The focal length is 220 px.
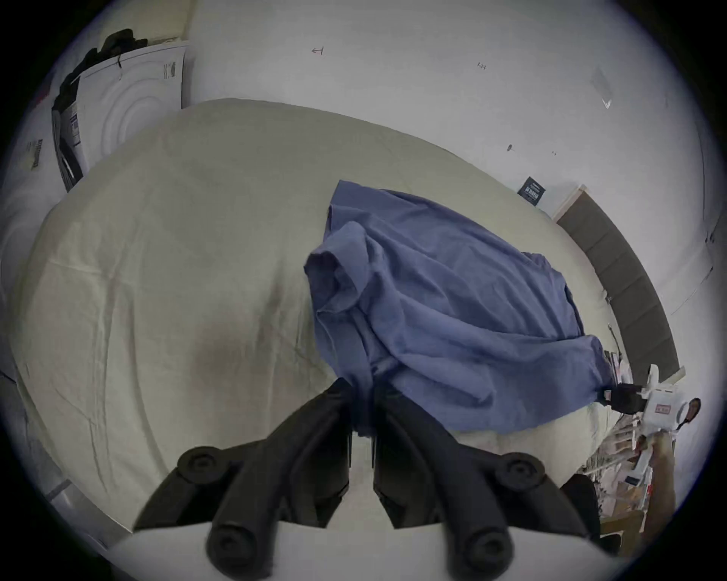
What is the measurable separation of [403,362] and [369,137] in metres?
0.624

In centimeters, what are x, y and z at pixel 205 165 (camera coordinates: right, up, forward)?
(-25.7, 20.4, 24.6)

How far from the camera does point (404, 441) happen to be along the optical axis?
0.061 m

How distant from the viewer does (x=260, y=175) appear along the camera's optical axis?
26.3 cm

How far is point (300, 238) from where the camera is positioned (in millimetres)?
221

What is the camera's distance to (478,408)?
17.1cm

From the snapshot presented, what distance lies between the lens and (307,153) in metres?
0.342

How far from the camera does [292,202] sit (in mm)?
248

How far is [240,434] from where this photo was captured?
114mm

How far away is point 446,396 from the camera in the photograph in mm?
169

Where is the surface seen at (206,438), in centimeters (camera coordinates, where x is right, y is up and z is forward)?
(-11.2, -10.5, 10.2)

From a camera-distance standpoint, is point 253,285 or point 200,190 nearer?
point 253,285

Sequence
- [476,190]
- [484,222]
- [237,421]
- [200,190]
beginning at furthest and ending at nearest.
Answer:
[476,190]
[484,222]
[200,190]
[237,421]

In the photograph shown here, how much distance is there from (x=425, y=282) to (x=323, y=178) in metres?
0.225

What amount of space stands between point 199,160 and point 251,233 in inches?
9.19

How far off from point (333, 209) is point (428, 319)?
0.170 meters

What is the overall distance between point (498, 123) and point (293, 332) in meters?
1.186

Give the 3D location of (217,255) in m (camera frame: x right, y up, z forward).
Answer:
(-0.145, 0.036, 0.179)

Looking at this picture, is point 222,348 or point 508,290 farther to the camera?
point 508,290

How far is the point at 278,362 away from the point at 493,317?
0.228 m

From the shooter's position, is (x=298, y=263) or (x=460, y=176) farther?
(x=460, y=176)

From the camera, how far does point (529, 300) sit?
264mm

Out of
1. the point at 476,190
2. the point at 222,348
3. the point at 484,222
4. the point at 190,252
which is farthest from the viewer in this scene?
the point at 476,190
